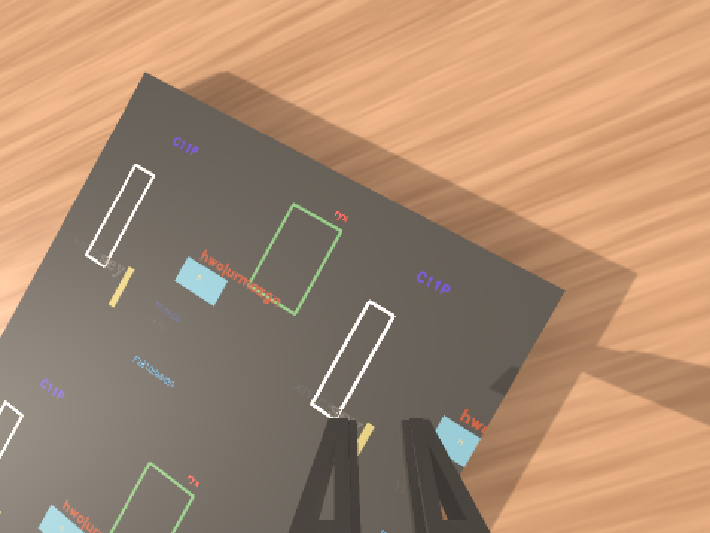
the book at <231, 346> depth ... 15.2 cm.
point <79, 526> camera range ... 15.7 cm.
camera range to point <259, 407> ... 14.8 cm.
